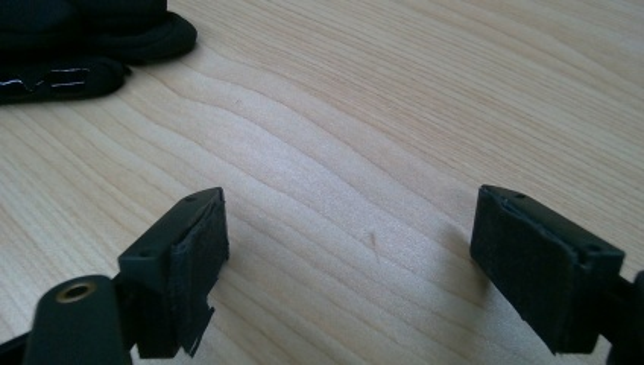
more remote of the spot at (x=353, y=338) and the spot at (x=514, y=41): the spot at (x=514, y=41)
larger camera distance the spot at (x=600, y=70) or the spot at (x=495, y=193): the spot at (x=600, y=70)
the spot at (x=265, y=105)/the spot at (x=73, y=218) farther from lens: the spot at (x=265, y=105)
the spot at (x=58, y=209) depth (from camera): 11cm
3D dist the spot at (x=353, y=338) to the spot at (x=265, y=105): 9cm
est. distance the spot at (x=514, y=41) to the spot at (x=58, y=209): 20cm
